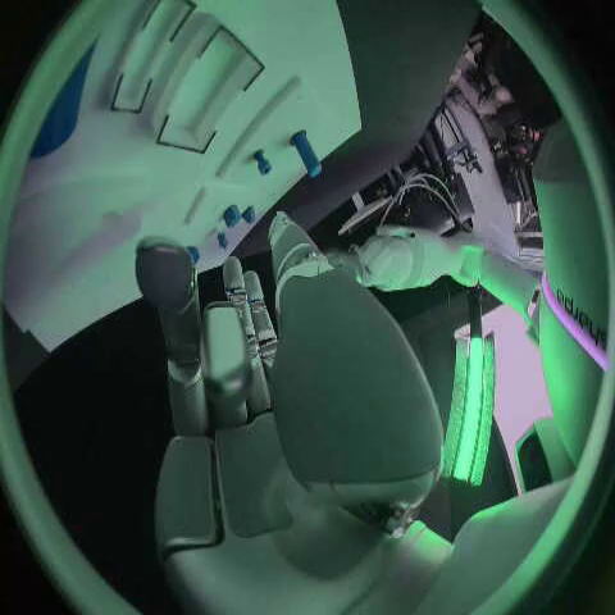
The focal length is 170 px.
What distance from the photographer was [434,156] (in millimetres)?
377

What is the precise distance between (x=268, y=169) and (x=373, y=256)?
0.221m

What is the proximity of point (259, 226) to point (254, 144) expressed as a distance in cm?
23.1

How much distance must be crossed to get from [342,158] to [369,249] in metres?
0.153

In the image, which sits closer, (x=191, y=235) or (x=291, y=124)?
(x=291, y=124)

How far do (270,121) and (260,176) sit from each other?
0.076m

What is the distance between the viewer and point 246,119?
10.9 centimetres

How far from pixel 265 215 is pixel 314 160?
19.4 centimetres

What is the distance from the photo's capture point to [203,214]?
7.36 inches

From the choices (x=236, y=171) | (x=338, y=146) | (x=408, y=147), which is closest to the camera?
(x=236, y=171)

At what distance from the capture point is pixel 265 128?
12.8cm

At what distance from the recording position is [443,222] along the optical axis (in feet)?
3.473

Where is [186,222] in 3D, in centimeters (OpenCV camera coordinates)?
(-14.5, -8.4, 17.7)

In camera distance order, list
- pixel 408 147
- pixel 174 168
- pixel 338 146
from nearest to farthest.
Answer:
pixel 174 168
pixel 338 146
pixel 408 147

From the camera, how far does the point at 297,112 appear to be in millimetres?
130

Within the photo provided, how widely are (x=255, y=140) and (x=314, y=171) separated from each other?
0.068 m

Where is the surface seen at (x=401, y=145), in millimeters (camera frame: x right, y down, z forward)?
(268, -348, 344)

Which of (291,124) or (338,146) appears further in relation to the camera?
(338,146)

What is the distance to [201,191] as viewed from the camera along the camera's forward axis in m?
0.153

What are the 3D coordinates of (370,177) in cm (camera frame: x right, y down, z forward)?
(23.6, -35.4, 50.5)

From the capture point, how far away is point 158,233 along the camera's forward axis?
0.153 meters

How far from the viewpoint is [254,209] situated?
0.267m

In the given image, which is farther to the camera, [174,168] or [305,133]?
[305,133]
